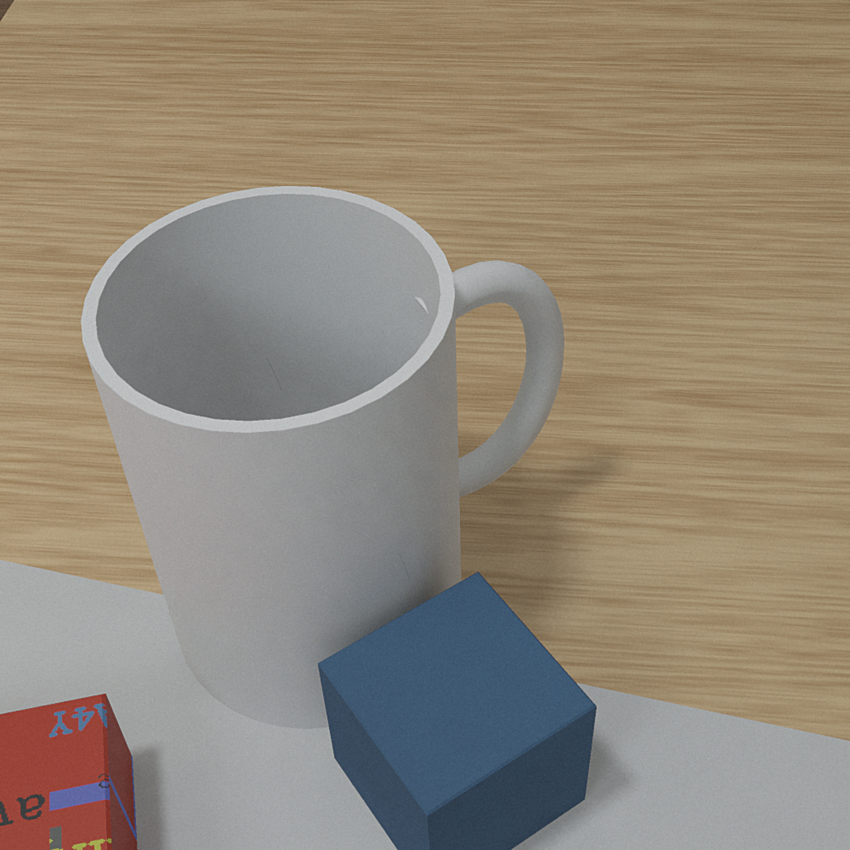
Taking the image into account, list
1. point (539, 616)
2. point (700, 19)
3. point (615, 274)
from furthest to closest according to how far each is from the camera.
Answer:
point (700, 19)
point (615, 274)
point (539, 616)

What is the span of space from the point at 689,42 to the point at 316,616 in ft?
1.181

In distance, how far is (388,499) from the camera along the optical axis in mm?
263

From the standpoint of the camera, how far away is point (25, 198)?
0.477 metres

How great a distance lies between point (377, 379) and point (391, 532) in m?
0.064

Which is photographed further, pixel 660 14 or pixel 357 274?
pixel 660 14

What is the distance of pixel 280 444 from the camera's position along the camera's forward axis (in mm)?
238

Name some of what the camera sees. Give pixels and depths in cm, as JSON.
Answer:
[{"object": "mug", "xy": [311, 490], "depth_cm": 24.9}]

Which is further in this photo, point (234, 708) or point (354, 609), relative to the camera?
point (234, 708)

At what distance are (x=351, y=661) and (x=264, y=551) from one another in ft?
0.114

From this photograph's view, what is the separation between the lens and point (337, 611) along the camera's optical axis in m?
0.281

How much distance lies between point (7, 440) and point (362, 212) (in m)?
0.165

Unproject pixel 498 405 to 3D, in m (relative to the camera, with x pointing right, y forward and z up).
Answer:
(0.023, 0.392, 0.006)

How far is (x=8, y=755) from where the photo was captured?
278mm

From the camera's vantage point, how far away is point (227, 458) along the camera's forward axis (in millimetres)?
241

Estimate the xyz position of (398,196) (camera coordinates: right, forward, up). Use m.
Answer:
(-0.010, 0.469, 0.086)

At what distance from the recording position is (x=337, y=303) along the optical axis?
310 millimetres

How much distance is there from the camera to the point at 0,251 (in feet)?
1.492
